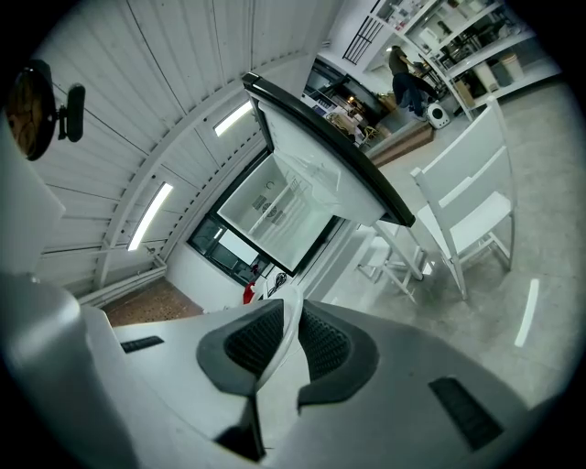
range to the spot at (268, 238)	791 mm
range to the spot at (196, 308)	2956 mm
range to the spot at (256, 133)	3378 mm
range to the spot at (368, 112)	2289 mm
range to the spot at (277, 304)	96 mm
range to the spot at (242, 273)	3543 mm
